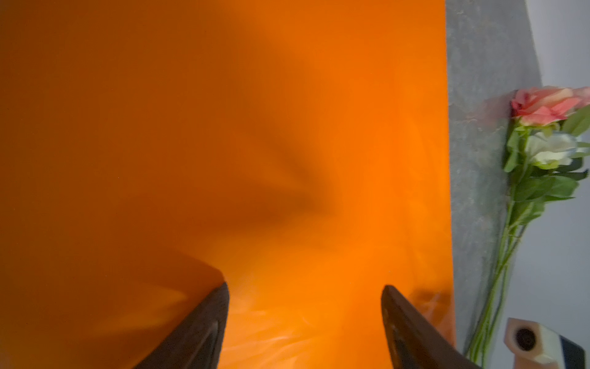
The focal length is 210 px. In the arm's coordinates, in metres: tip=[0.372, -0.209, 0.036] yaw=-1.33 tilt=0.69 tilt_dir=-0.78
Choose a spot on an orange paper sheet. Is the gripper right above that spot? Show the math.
Orange paper sheet: pixel (226, 140)
Where the gripper would land: (274, 279)
Offset right in the picture ≈ -0.023 m
Offset up in the picture ≈ 0.067 m
Picture right, in the arm's axes = (cos(yaw), sin(yaw)) = (cos(-1.33), sin(-1.33)) = (0.238, -0.971)
Picture up, in the arm's axes = (-sin(yaw), cos(yaw)) = (0.971, 0.238)
Move = offset right × picture right + offset up × picture up = -0.023 × (0.238, -0.971) + 0.067 × (0.971, 0.238) = (0.060, 0.038) m
Target = tip + move = (0.372, -0.209) + (0.060, 0.038) = (0.432, -0.171) m
Distance to move = √(0.060² + 0.038²) = 0.071 m
Lined up (within 0.02 m)? 0.071 ≥ 0.02, so no
